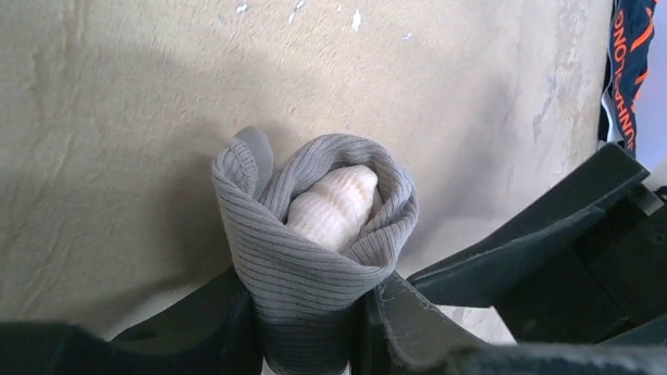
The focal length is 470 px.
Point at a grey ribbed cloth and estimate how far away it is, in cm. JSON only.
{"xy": [306, 282], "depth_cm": 9.4}
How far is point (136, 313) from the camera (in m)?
0.131
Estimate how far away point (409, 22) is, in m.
0.201
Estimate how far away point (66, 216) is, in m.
0.109
